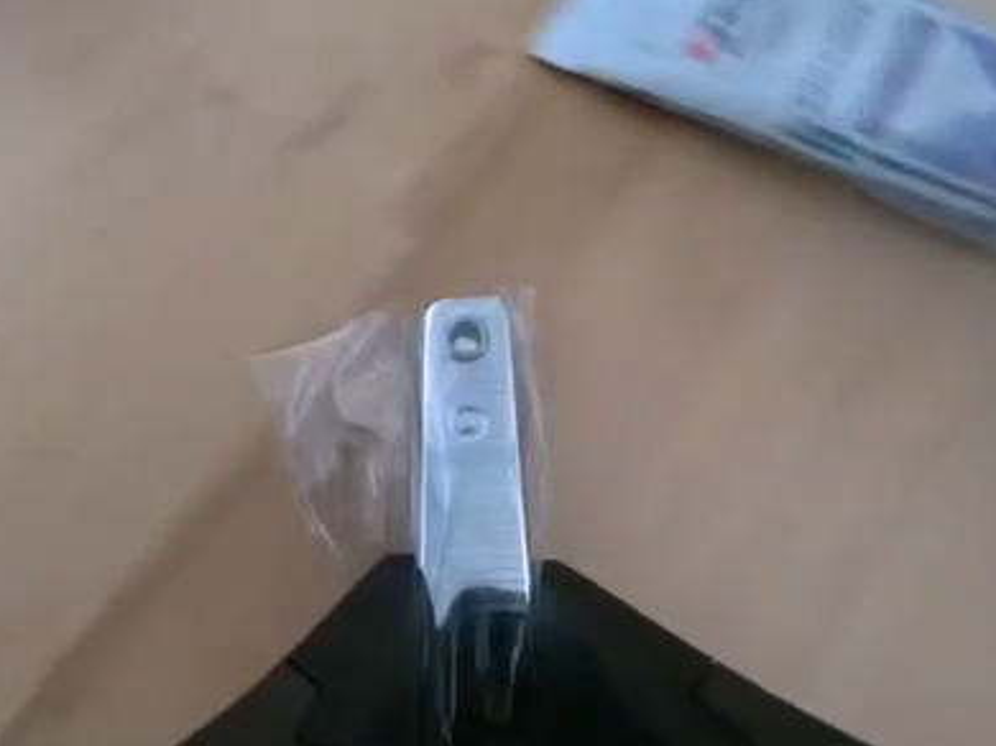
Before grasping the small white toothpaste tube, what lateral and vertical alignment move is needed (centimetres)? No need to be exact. 7 centimetres right / 6 centimetres up
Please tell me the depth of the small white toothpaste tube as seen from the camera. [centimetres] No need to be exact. roughly 11 centimetres
